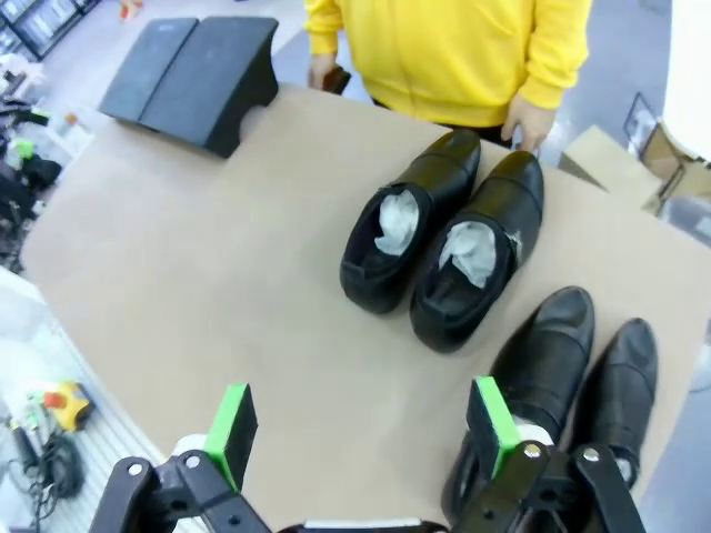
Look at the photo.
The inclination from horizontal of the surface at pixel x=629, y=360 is 16 degrees.
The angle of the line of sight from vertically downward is 27 degrees.
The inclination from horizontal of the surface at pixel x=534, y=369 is 37 degrees.
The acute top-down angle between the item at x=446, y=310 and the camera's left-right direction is 52 degrees.
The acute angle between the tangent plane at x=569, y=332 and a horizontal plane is 18 degrees.
